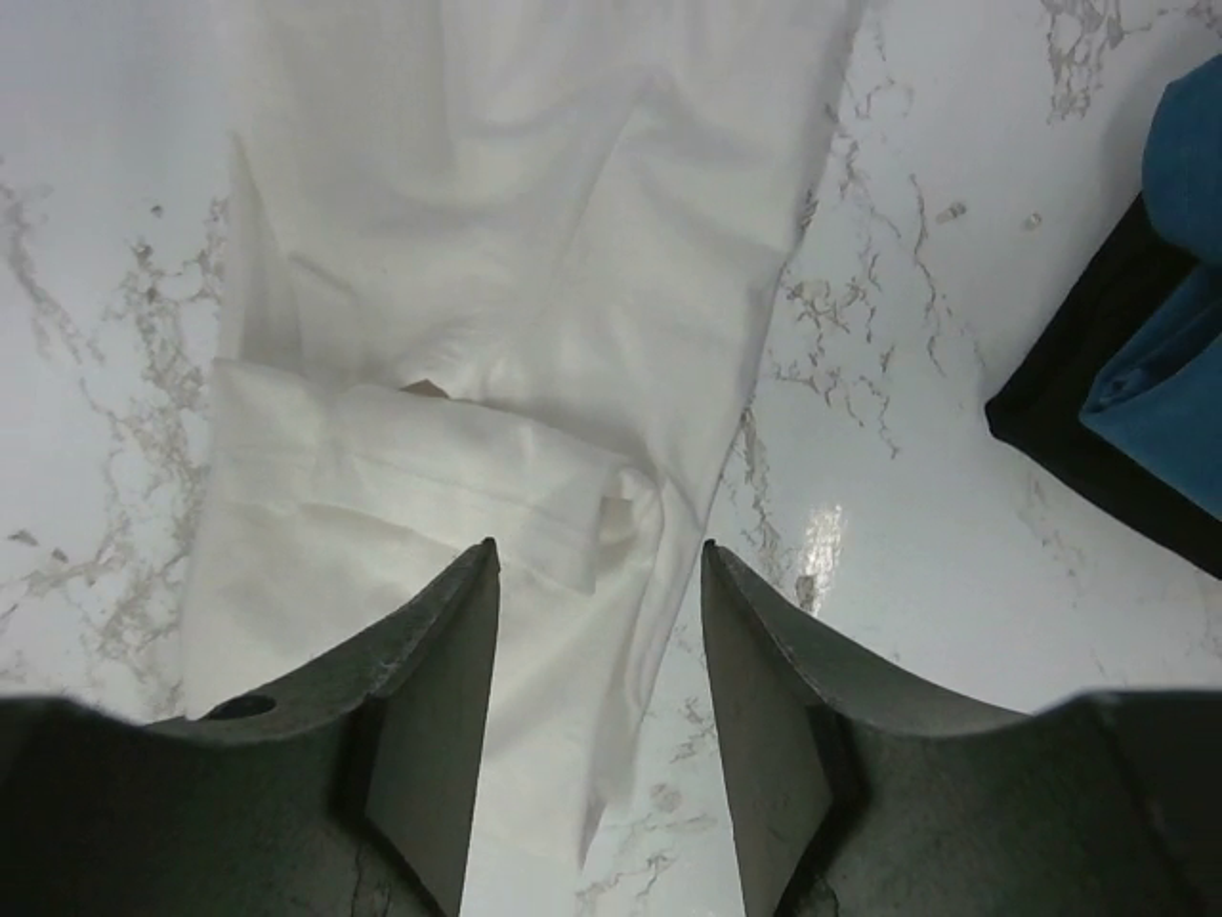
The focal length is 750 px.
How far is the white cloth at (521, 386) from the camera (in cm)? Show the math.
Real span: about 21.2 cm
Edges: (236, 310), (730, 443)
Span in the image = sqrt((730 - 236)^2 + (443 - 310)^2) = 512 px
Depth = focal length * real span / span in the image = 750 * 21.2 / 512 = 31.1 cm
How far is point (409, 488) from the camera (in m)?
0.27
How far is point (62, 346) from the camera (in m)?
0.33
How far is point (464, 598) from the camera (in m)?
0.11
